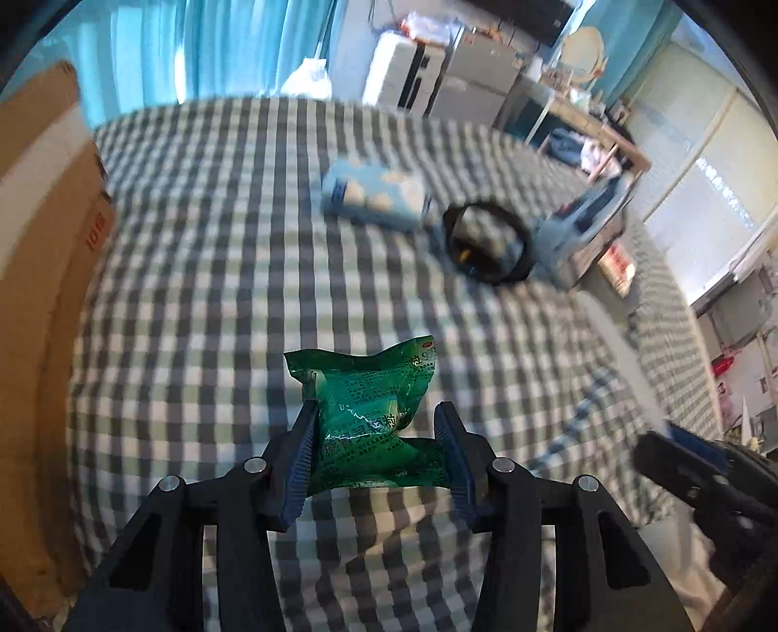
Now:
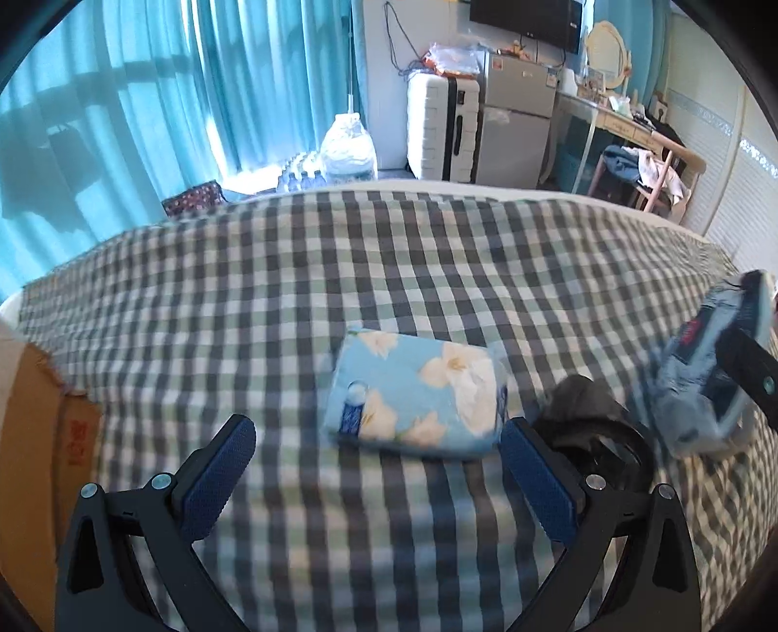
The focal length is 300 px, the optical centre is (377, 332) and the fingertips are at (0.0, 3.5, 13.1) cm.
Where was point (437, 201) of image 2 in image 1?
[394, 113]
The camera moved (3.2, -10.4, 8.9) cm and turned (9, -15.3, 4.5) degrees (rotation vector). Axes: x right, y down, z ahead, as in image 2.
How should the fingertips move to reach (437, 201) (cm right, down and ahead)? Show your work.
Match in image 1: (394, 113)
Lens distortion: too large to triangulate
Estimated depth ≈ 19.2 cm
Right of the camera ≈ 4.2 cm
Down from the camera ≈ -9.2 cm
From the fingertips = (right, down, depth) - fingertips = (4.2, -9.2, 19.2) - (0.0, 3.5, 13.1) = (4.2, -12.7, 6.1) cm
Is that point where the fingertips would close? no
